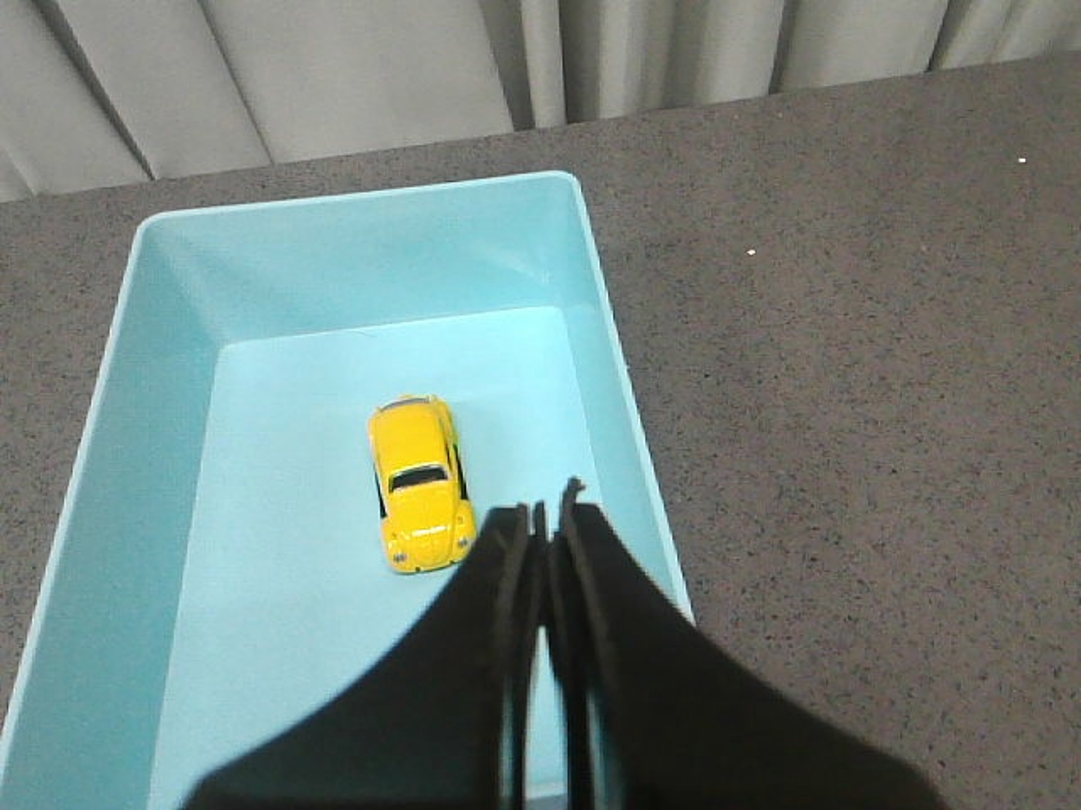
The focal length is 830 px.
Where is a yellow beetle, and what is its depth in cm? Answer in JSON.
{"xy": [426, 510], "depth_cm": 41.1}
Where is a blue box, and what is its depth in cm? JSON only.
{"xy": [220, 589], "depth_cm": 41.8}
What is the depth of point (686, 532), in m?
0.433
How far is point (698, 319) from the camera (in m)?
0.528
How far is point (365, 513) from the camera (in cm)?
44.5
